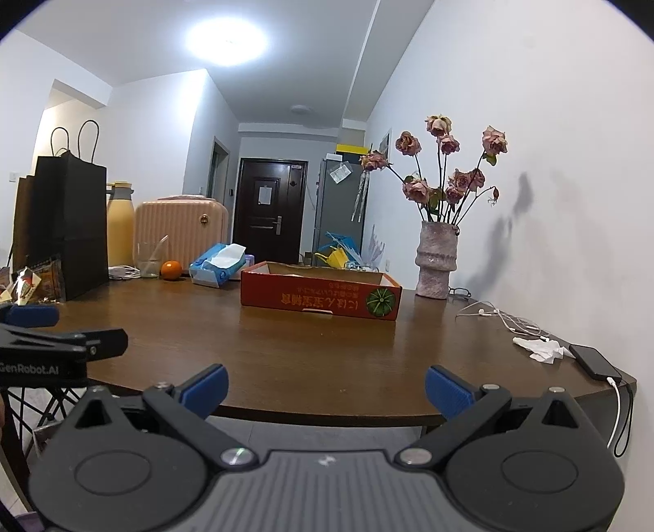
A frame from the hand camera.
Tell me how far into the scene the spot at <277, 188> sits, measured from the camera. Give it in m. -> 4.93 m.
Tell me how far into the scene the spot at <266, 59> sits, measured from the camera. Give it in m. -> 2.43 m.
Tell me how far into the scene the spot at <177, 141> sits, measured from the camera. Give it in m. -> 2.63 m.
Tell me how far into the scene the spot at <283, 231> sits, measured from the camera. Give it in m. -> 5.07 m.
